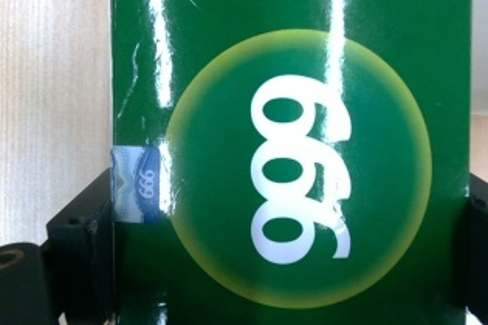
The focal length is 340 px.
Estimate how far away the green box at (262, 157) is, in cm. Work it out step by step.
True size: about 6.6 cm
Edge pixels: (113, 157), (467, 157)
Apparent size = 467 - 113 = 354 px
Distance from the camera = focal length * true size / apparent size = 340 * 6.6 / 354 = 6.3 cm
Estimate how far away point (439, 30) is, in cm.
6.0
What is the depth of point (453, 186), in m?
0.063
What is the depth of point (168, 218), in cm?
6.3
